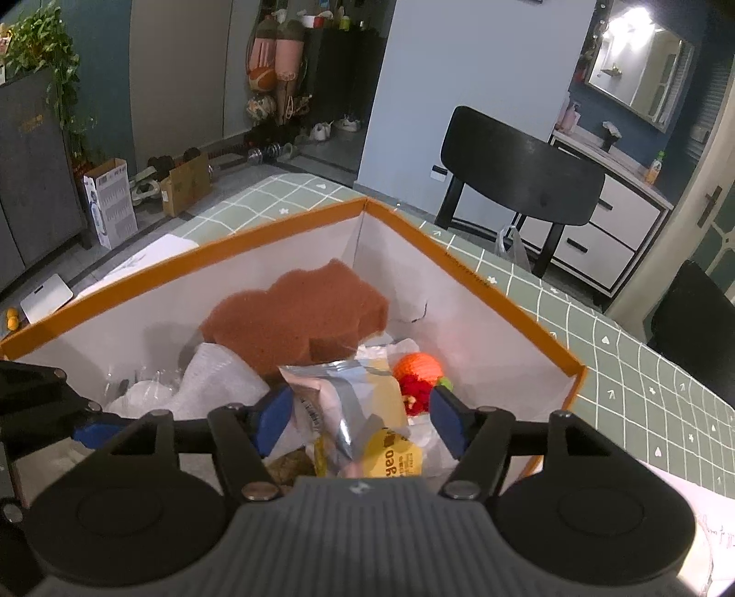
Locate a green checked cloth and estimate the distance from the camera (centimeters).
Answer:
(620, 368), 34.9 centimeters

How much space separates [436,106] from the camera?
4.738ft

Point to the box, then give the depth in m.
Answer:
[480,284], 0.225 m

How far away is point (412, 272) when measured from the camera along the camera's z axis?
26.2cm

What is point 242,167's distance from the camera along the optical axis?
6.467ft

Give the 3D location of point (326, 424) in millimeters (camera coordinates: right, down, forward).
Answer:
(-20, 58, 168)

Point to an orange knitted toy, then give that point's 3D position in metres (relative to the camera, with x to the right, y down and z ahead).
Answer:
[421,368], at (0.040, 0.042, 0.248)

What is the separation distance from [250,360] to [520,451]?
6.01 inches

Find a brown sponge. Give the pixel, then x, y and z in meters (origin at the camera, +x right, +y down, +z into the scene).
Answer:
[294,321], at (-0.044, 0.007, 0.208)

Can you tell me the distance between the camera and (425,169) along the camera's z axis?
5.557 feet

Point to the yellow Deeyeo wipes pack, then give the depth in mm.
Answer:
[359,423], 169 mm

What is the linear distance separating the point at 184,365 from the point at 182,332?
3.2cm

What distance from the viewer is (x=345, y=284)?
0.813ft

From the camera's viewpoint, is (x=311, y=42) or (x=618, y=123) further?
(x=311, y=42)

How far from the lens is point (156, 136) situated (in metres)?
1.567

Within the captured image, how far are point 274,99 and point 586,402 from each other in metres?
2.604

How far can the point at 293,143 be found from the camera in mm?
2283

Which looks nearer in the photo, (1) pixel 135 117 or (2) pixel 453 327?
(2) pixel 453 327

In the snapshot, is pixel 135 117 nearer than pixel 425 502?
No

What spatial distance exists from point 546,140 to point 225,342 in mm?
1650

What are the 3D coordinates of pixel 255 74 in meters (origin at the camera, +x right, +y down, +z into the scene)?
(-0.779, -1.660, 1.891)

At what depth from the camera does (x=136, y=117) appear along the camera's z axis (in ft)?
4.476
